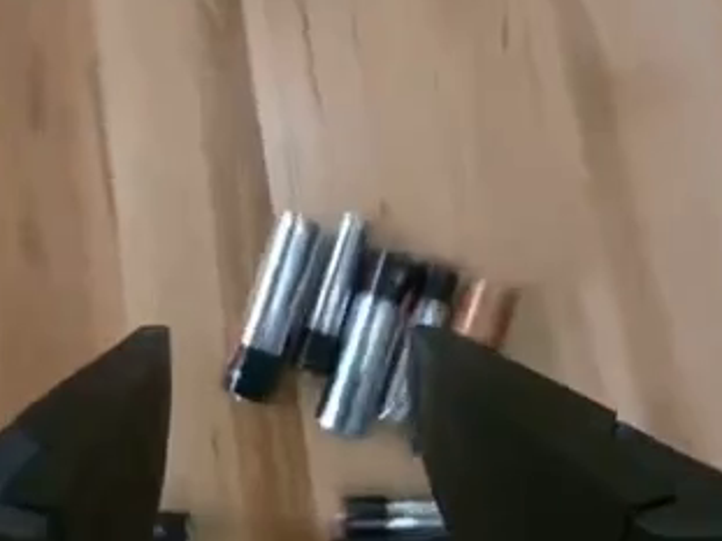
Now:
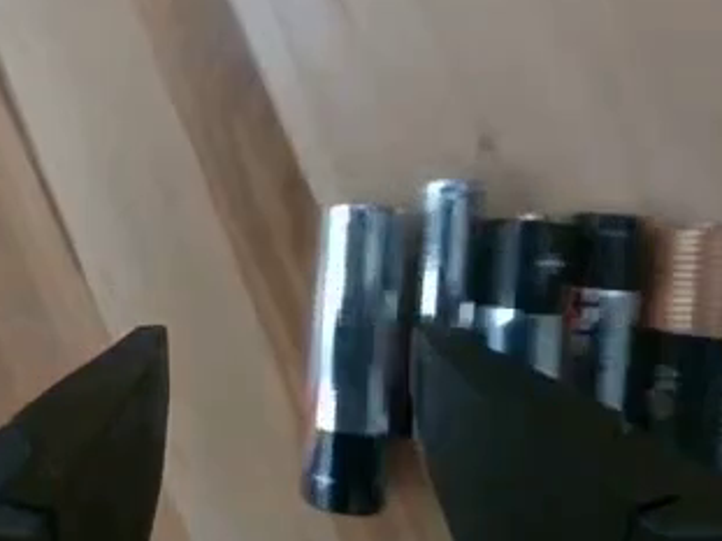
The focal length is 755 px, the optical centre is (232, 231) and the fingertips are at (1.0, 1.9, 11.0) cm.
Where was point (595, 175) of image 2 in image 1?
[438, 235]
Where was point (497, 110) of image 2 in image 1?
[392, 181]
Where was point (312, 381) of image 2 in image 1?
[245, 317]
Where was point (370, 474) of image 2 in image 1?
[268, 379]
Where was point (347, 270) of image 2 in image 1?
[282, 256]
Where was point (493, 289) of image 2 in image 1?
[365, 283]
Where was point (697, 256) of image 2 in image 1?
[480, 295]
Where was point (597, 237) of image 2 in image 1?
[427, 268]
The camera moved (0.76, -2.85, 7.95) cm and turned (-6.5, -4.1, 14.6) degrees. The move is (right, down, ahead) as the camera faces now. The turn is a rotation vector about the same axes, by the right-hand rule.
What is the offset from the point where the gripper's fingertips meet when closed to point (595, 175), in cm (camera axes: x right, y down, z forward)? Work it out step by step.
Same point in image 1: (438, 235)
Lens distortion: small
Corrected for the turn = (438, 235) rotated by (6.5, 4.1, -14.6) degrees = (482, 88)
Shift in x = 482 - 595 = -113 px
Pixels from centre = 482 - 232 = 250 px
Depth = (focal length · move right - pixels from centre · move ahead) / shift = (755 · 0.76 - 250 · 7.95) / (-113) = (573.8 - 1987.5) / (-113) = -1413.7 / (-113) = 12.5 cm
Right of the camera = (x - centre x) · depth / focal length = (595 - 232) · 12.5 / 755 = 6.0 cm
Down from the camera = (y - centre y) · depth / focal length = (175 - 231) · 12.5 / 755 = -0.9 cm
Offset = (right, down, depth) - fingertips = (6.0, -0.9, 12.5) - (1.0, 1.9, 11.0) = (5.0, -2.8, 1.5) cm
Between the fingers? no
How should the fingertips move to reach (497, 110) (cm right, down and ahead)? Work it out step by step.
Same point in image 1: (392, 181)
Lens distortion: small
Corrected for the turn = (392, 181) rotated by (6.5, 4.1, -14.6) degrees = (423, 46)
Shift in x = 423 - 497 = -74 px
Pixels from centre = 423 - 232 = 191 px
Depth = (focal length · move right - pixels from centre · move ahead) / shift = (755 · 0.76 - 191 · 7.95) / (-74) = (573.8 - 1518.45) / (-74) = -944.65 / (-74) = 12.8 cm
Right of the camera = (x - centre x) · depth / focal length = (497 - 232) · 12.8 / 755 = 4.5 cm
Down from the camera = (y - centre y) · depth / focal length = (110 - 231) · 12.8 / 755 = -2.1 cm
Offset = (right, down, depth) - fingertips = (4.5, -2.1, 12.8) - (1.0, 1.9, 11.0) = (3.5, -4.0, 1.8) cm
Between the fingers? no
